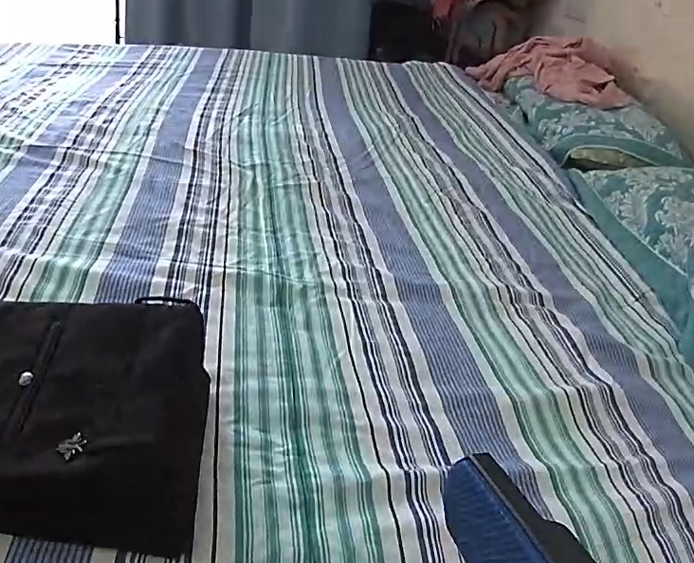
1. distance from camera to the pink cloth, in centimeters? It may not be in the frame, in which case answer NOT_FOUND.
137 cm
2. depth check: the surface at 384,119 vs the surface at 264,7, which is farther
the surface at 264,7
